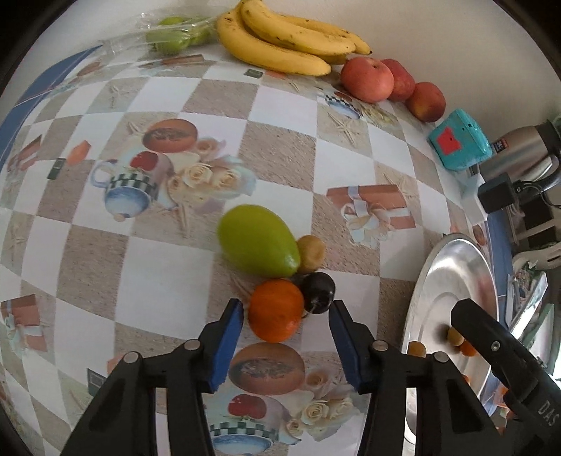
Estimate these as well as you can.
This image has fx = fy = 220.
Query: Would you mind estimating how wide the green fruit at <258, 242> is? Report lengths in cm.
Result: The green fruit at <258, 242> has a width of 4.8cm.
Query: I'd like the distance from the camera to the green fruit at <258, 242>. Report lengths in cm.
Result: The green fruit at <258, 242> appears at a camera distance of 11.6cm.
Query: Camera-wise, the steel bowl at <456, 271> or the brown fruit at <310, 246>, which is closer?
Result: Depth-wise, of the steel bowl at <456, 271> and the brown fruit at <310, 246>, the nearer is the brown fruit.
